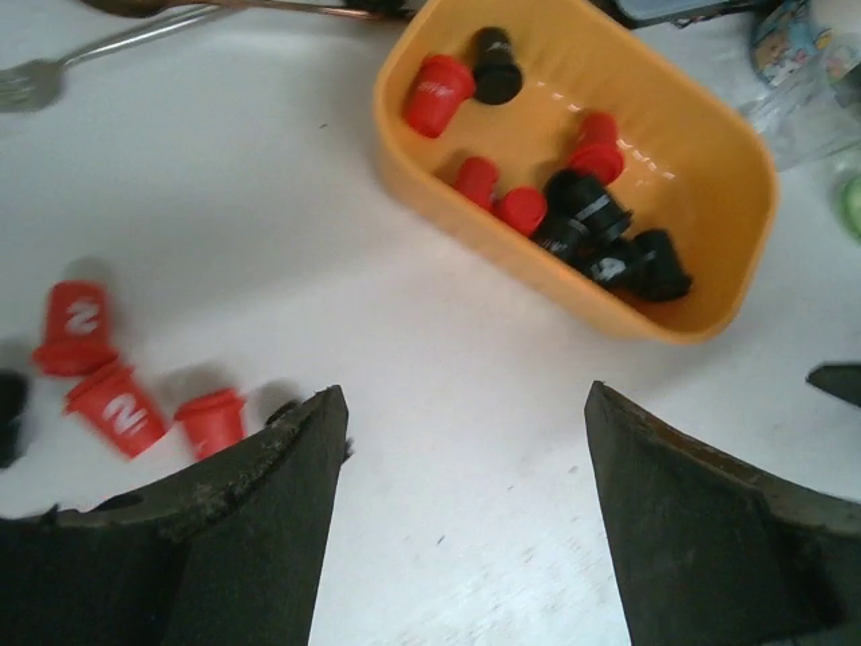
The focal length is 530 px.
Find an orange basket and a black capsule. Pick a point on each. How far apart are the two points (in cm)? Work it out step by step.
Orange basket: at (697, 178), depth: about 37.2 cm
Black capsule: at (498, 74), depth: about 33.0 cm
Gap across the image: about 15.6 cm
Depth gap = 37.2 - 33.0 = 4.2 cm
Straight-line distance = sqrt(gap across the image^2 + depth gap^2) = sqrt(15.6^2 + 4.2^2) = 16.2 cm
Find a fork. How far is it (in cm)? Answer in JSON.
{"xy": [31, 86], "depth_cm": 28.6}
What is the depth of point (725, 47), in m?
0.43
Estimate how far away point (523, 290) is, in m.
0.34
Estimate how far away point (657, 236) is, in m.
0.35
